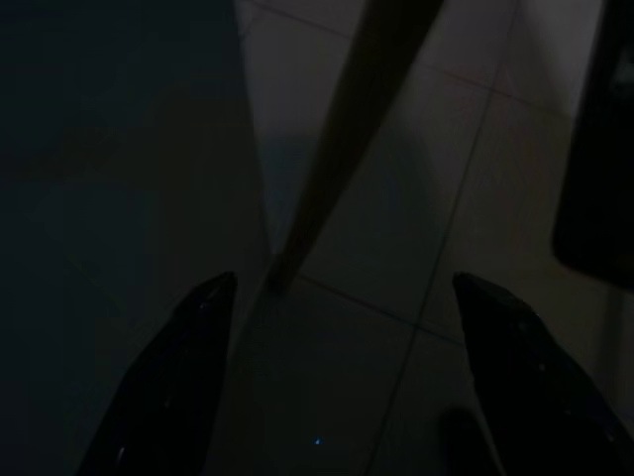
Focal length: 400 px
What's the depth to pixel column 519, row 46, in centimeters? The depth is 92.7 cm.
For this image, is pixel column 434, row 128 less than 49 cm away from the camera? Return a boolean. False
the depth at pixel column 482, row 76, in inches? Maybe 35.1 in.
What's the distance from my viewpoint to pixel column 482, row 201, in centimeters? It's about 79.3 cm away.
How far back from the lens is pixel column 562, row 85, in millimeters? It's about 894 mm away.
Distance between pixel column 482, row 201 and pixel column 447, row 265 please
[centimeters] Straight line: 16.4 cm.
